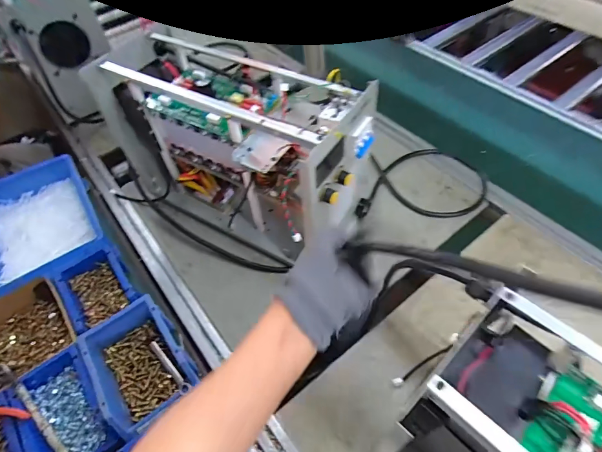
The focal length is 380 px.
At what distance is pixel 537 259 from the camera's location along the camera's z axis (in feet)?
2.425

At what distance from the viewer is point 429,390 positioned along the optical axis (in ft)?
1.011

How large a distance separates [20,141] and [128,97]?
0.900 m

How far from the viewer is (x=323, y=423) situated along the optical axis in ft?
1.883

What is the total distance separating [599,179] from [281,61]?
0.908 metres

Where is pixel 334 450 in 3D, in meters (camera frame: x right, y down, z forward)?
(0.048, 0.326, 0.552)

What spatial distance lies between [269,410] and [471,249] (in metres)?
0.585

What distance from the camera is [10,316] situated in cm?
66.7

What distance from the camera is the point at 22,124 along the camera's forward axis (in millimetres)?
1299

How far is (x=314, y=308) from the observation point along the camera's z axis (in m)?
0.335

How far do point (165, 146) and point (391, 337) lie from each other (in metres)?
0.556

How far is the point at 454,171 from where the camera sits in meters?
0.857

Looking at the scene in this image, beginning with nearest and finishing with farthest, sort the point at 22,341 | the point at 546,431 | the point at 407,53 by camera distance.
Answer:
the point at 546,431
the point at 22,341
the point at 407,53

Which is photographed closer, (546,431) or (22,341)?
(546,431)

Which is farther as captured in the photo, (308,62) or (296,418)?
(308,62)

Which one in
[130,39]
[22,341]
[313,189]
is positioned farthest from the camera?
[130,39]

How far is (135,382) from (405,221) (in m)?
0.572

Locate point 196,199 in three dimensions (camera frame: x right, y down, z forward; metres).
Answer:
(-0.230, -0.059, 0.837)

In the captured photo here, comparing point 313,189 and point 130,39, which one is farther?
point 130,39

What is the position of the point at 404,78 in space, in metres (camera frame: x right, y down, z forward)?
(0.321, -0.457, 1.177)

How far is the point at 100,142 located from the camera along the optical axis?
42.26 inches

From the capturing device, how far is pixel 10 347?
2.099ft

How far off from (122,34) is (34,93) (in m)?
0.560
